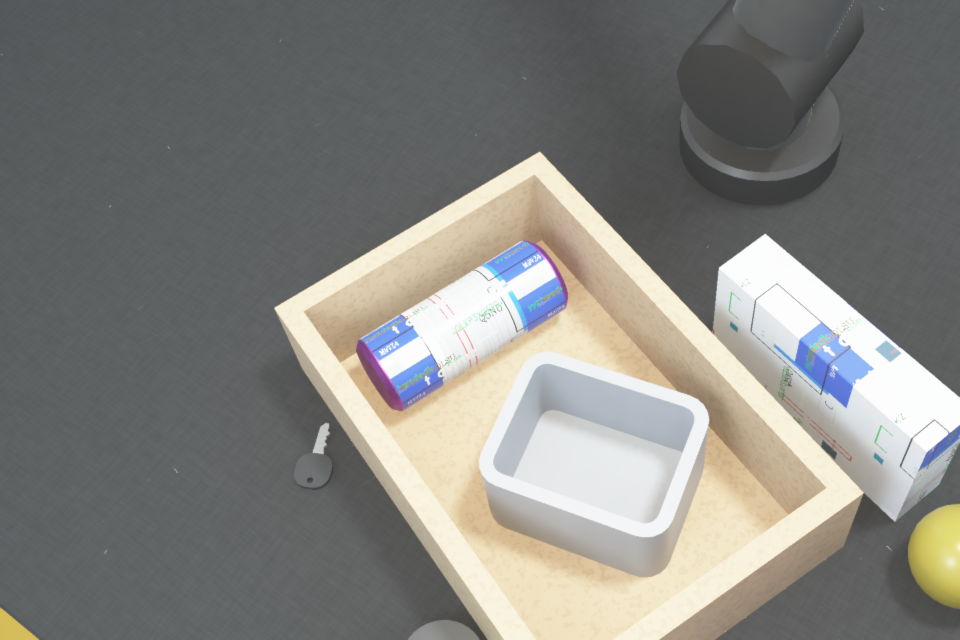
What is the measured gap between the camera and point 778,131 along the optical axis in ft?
2.525

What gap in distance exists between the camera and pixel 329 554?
735 millimetres

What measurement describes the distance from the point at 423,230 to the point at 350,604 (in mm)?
234

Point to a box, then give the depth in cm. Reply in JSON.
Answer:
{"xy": [837, 376], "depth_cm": 66.2}

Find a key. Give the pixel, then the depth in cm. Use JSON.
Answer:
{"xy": [315, 464], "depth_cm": 76.6}

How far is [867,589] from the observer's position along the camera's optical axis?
0.688 metres

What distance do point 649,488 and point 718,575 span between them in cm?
11.1

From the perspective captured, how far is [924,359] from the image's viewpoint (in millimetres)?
763

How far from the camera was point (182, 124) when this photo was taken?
94.2 cm

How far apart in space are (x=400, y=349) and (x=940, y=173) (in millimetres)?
399

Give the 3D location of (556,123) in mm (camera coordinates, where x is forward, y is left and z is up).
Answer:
(901, -57, 146)

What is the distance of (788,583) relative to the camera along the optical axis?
68.9 cm

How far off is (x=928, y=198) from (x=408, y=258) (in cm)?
36.1

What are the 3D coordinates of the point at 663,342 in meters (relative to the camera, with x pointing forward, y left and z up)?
(0.741, -0.112, -0.014)

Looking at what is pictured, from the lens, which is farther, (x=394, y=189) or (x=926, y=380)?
(x=394, y=189)

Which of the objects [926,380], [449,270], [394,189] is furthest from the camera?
[394,189]

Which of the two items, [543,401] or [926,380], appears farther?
[543,401]

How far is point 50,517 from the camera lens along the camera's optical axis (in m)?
0.770

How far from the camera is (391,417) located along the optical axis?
2.554ft
